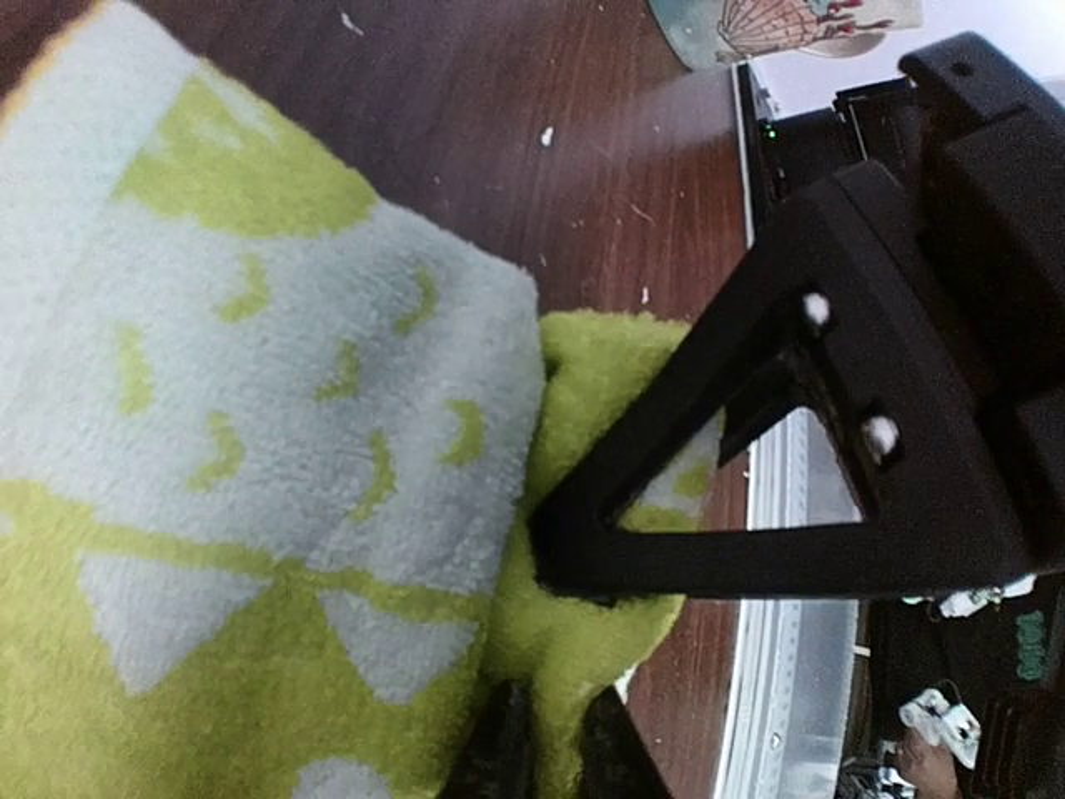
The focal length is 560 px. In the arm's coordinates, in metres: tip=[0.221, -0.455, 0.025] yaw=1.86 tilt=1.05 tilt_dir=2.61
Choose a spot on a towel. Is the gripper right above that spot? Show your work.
Towel: at (293, 411)
Where the gripper would land: (536, 703)
Gap right in the picture ≈ -0.050 m
Gap up in the picture ≈ 0.047 m
Picture right, in the arm's axes = (cos(yaw), sin(yaw)) = (cos(1.86), sin(1.86)) = (-0.285, 0.958)
Picture up, in the arm's axes = (-sin(yaw), cos(yaw)) = (-0.958, -0.285)
Move = gap right × picture right + gap up × picture up = -0.050 × (-0.285, 0.958) + 0.047 × (-0.958, -0.285) = (-0.031, -0.061) m
Goal = tip + move = (0.221, -0.455) + (-0.031, -0.061) = (0.190, -0.516) m
Distance to move = √((-0.031)² + (-0.061)²) = 0.068 m
Lined up (within 0.02 m)? 0.068 ≥ 0.02, so no
